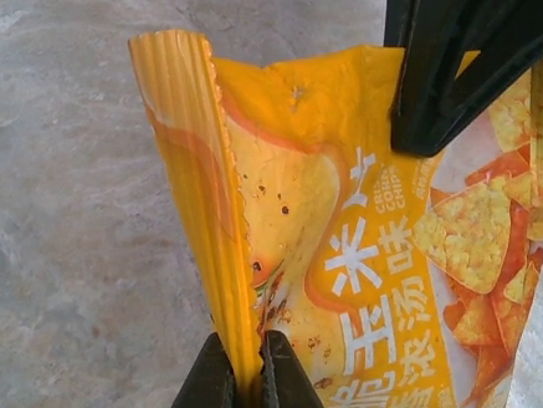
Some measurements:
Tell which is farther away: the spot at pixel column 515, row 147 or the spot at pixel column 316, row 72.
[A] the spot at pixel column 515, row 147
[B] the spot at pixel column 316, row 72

[A] the spot at pixel column 515, row 147

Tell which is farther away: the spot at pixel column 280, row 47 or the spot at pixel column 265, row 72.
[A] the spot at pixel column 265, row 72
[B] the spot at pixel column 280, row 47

[B] the spot at pixel column 280, row 47

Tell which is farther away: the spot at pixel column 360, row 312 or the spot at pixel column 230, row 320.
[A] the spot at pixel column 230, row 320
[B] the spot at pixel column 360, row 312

[B] the spot at pixel column 360, row 312

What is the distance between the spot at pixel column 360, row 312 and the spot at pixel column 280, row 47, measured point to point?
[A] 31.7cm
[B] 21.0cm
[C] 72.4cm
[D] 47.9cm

[B] 21.0cm

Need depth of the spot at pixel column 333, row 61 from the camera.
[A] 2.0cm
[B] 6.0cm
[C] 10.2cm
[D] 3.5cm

[C] 10.2cm

